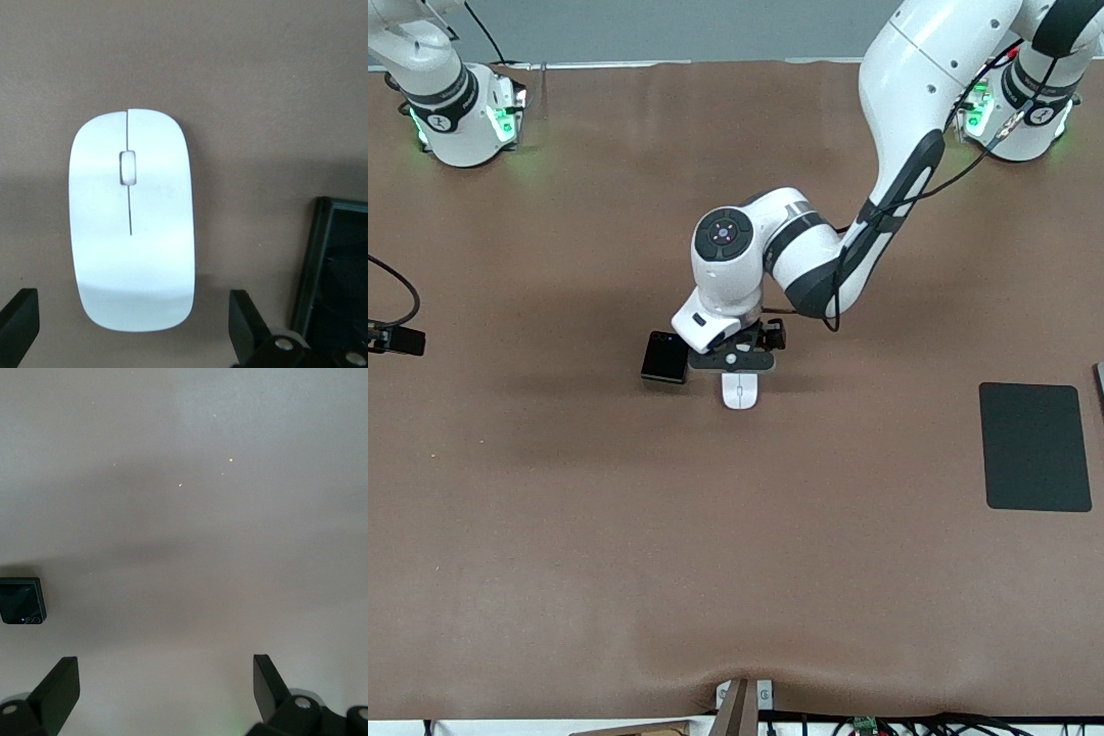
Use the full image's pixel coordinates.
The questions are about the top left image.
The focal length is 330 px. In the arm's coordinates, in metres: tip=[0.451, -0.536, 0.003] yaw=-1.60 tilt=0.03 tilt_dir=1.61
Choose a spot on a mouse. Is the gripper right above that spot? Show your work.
Mouse: at (130, 218)
Spot straight below the gripper: (134, 309)
Error right in the image ≈ 0.002 m
Error up in the image ≈ 0.050 m
Image right, in the arm's axes = (cos(yaw), sin(yaw)) = (cos(-1.60), sin(-1.60)) = (-0.029, -1.000)
Image up, in the arm's axes = (-sin(yaw), cos(yaw)) = (1.000, -0.029)
Move = error right × image right + error up × image up = 0.002 × (-0.029, -1.000) + 0.050 × (1.000, -0.029) = (0.050, -0.003) m
Target = tip + move = (0.451, -0.536) + (0.050, -0.003) = (0.501, -0.539) m
Length of the move = √(0.050² + (-0.003)²) = 0.050 m
Lined up (within 0.02 m)? 0.050 ≥ 0.02, so no
